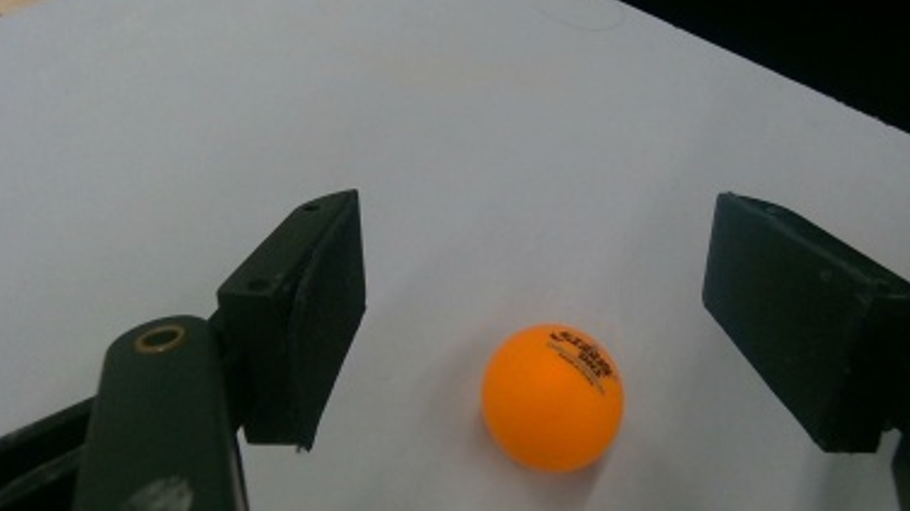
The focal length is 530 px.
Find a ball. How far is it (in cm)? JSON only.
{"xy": [553, 395], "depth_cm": 13.3}
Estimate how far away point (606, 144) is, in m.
0.245
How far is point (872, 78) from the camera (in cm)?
35.2
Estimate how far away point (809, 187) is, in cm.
24.6
